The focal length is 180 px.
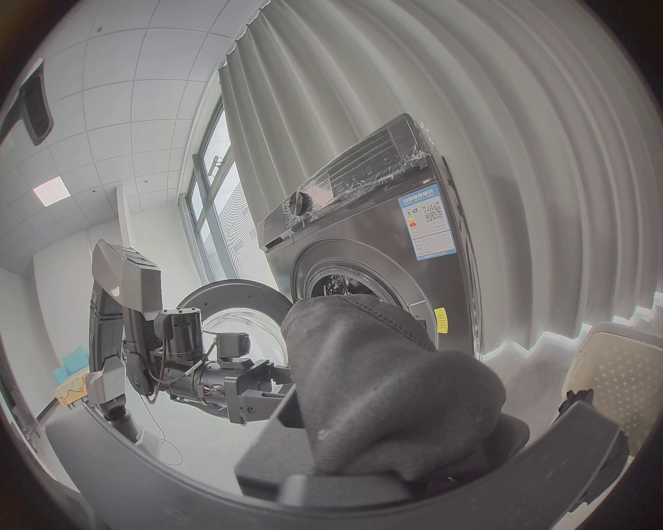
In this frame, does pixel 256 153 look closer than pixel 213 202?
Yes

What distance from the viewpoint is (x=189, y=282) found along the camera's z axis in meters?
3.058

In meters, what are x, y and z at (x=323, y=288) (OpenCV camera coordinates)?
(-0.024, 0.069, 0.534)

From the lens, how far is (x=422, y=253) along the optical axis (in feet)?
0.912

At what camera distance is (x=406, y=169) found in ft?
0.798

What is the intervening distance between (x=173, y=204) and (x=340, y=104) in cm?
427.0

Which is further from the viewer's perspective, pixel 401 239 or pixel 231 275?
pixel 231 275

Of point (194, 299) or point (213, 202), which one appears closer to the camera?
point (194, 299)

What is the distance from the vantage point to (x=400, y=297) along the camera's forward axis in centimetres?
34.2

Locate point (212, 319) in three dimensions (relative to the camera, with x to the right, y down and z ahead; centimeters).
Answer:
(-33.4, 15.3, 43.6)

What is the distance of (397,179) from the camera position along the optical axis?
26.1 cm

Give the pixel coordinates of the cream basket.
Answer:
(615, 365)

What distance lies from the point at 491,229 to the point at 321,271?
628 millimetres

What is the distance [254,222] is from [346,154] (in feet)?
3.700

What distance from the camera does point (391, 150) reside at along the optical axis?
248 millimetres

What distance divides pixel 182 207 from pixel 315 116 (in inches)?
151.57

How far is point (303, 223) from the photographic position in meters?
0.432

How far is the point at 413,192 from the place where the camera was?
25.4 cm
